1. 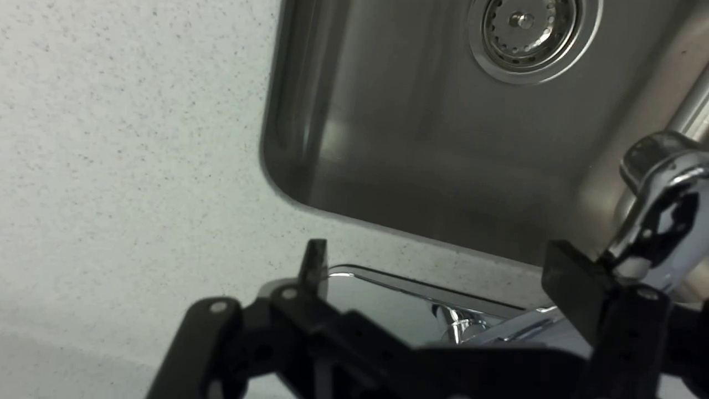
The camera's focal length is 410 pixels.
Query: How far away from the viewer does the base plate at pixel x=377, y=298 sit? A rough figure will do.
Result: 32 centimeters
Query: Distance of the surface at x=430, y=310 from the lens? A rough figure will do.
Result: 32 centimeters
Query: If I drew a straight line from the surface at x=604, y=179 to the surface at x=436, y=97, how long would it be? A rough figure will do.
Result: 19 centimeters
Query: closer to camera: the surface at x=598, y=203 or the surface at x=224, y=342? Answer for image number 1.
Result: The surface at x=224, y=342
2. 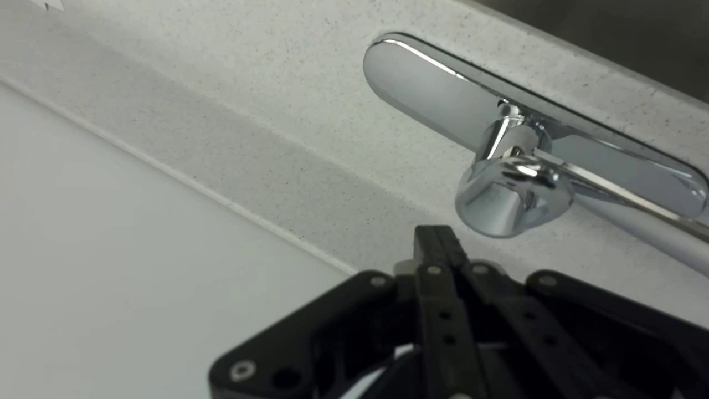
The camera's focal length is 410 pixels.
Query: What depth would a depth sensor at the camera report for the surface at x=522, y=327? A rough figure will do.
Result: 9 centimeters
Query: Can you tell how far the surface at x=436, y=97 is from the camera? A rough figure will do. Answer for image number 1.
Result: 40 centimeters
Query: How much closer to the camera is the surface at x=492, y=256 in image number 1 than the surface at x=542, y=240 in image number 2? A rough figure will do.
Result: 6 centimeters
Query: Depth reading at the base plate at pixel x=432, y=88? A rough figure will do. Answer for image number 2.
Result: 30 centimeters
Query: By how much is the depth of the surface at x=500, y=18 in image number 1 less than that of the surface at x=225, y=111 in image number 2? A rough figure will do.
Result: 6 centimeters
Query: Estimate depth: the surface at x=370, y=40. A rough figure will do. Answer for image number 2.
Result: 31 centimeters
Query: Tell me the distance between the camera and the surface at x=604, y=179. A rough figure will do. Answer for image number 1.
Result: 42 centimeters
